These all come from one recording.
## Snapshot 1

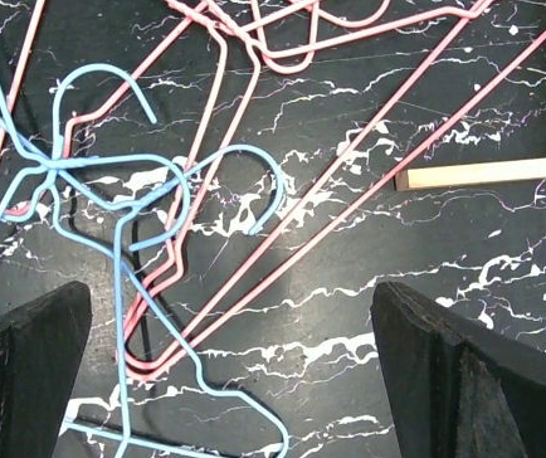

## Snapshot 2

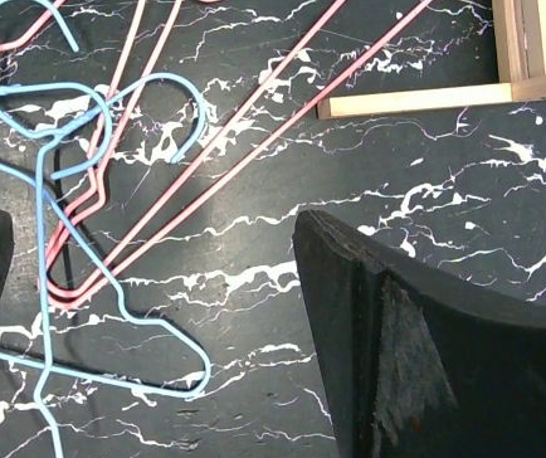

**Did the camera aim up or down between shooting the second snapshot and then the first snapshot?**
up

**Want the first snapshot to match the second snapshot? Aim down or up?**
down

